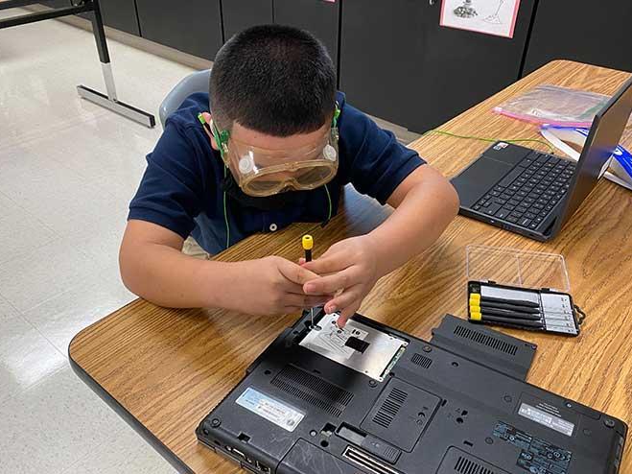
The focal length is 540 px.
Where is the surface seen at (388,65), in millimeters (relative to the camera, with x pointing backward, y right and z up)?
(-2593, 347, 816)

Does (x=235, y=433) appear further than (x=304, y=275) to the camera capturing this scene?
No

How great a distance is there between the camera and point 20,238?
2.07m

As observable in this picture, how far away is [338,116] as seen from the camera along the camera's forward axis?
0.90m

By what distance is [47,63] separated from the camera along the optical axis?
12.2ft

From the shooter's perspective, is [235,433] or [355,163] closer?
[235,433]

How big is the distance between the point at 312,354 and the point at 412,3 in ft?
6.99

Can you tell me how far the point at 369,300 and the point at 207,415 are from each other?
0.29 metres

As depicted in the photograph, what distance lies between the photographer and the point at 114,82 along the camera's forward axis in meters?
3.41

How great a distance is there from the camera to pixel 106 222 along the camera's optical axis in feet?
7.11

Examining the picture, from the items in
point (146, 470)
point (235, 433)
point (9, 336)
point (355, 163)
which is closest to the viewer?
point (235, 433)

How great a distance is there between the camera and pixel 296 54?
0.79 metres

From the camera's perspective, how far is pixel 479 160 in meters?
1.10

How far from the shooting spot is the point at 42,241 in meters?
2.06

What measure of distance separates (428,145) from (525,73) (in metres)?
1.33

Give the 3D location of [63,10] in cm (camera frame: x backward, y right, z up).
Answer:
(-290, -134, 121)

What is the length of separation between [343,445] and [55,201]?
83.0 inches

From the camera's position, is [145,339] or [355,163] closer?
[145,339]

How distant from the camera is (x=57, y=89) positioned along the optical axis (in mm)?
3362

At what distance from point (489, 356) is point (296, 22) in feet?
8.34

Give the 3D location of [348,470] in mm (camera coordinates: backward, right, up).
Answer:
(-525, 31, -226)

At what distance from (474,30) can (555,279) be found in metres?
1.75

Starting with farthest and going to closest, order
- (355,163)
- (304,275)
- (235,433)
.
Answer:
(355,163) → (304,275) → (235,433)
